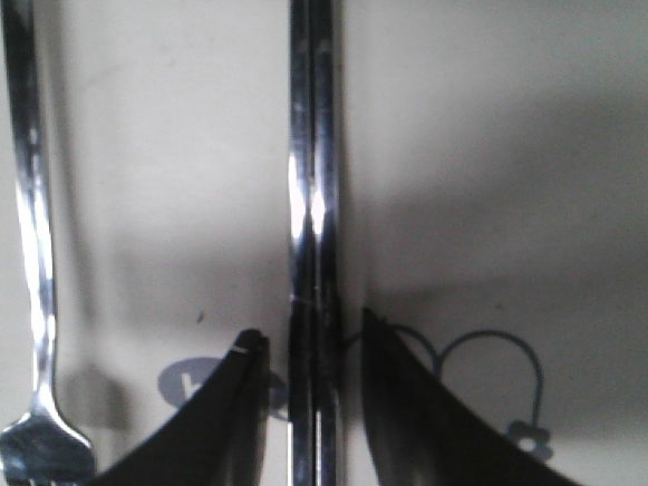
### distance camera the spot at x=78, y=223
Roughly is fine. Tell me briefly.
12 centimetres.

### Work out how far the spot at x=18, y=372 is from the camera's viewpoint. Roughly is fine. Answer in a sentence.
The spot at x=18, y=372 sits about 14 centimetres away.

### How far from the spot at x=78, y=223 is the spot at x=377, y=362? Roughly is fine. Tell me briefly.
Approximately 7 centimetres.

### how far away is the spot at x=475, y=274 from the camera in this shot
Roughly is fine. Tell me briefly.
About 12 centimetres.

### What is the direct line distance between the spot at x=18, y=372 and the spot at x=385, y=55? Roughly is fine. Tell me briefly.
approx 12 centimetres

### Using depth, how far is the spot at x=315, y=252 from the spot at x=577, y=336? Roughly is fine. Tell me briefly.
About 6 centimetres, straight-line.

### How far is the spot at x=577, y=336 from me, looking through this camera? Roughly is fine. Tell me briefly.
Roughly 12 centimetres from the viewpoint.

